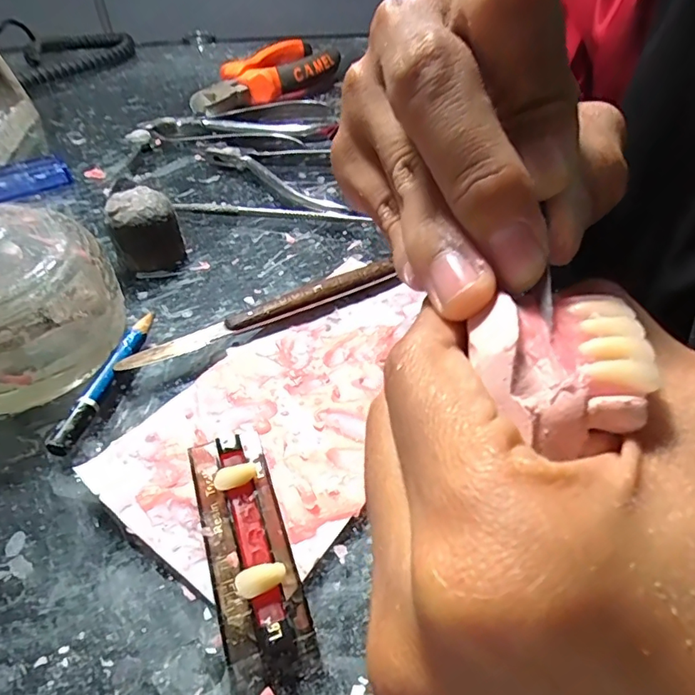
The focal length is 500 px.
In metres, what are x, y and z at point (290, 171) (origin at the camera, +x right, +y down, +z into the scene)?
(-0.035, -0.106, 0.301)

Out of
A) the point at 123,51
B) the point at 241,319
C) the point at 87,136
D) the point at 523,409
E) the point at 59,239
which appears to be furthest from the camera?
the point at 123,51

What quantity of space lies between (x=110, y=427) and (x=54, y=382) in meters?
0.025

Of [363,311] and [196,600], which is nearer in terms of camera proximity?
[196,600]

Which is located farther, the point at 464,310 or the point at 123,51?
the point at 123,51

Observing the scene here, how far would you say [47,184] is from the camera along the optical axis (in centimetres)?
28.5

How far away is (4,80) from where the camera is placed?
0.350 meters

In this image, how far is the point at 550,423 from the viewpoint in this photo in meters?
0.079

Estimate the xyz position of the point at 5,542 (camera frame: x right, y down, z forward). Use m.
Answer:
(-0.098, 0.056, 0.142)

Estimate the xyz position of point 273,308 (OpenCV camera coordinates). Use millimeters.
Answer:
(-30, -16, 200)

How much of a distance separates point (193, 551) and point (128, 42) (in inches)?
20.28

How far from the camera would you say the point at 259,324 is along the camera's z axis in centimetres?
19.7

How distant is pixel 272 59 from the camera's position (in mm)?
407

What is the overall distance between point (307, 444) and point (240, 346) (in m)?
0.053

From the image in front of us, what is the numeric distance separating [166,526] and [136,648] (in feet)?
0.099

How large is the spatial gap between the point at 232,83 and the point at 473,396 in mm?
351

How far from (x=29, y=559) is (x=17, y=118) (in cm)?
32.8

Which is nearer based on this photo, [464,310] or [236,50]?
[464,310]

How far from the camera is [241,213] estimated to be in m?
0.261

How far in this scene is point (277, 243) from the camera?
0.812 feet

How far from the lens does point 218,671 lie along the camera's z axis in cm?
12.0

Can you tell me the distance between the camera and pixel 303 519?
145 millimetres

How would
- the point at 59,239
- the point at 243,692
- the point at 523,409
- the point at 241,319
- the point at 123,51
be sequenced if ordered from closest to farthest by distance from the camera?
the point at 523,409, the point at 243,692, the point at 59,239, the point at 241,319, the point at 123,51
